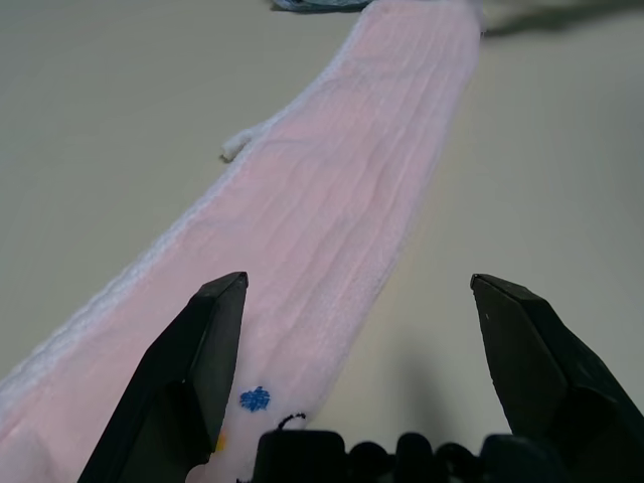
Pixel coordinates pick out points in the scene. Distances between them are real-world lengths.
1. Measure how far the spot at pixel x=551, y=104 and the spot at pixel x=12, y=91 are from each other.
approx. 0.468 m
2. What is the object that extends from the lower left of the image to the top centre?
It is a long strip of pink fabric, resembling a folded towel, with a whitish edge.
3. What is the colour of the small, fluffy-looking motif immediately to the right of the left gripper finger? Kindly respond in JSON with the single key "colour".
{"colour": "blue"}
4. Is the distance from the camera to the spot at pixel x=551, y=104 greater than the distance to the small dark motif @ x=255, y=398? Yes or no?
yes
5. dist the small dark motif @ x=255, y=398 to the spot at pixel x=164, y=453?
approx. 0.087 m
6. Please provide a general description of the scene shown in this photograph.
A long piece of pink fabric with a whitish edge lies across a plain, pale surface, with small coloured motifs visible near its lower end. The two dark fingers of a gripper appear in the foreground, and parts of other, less distinct items are visible along the top edge.
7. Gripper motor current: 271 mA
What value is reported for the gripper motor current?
271 mA
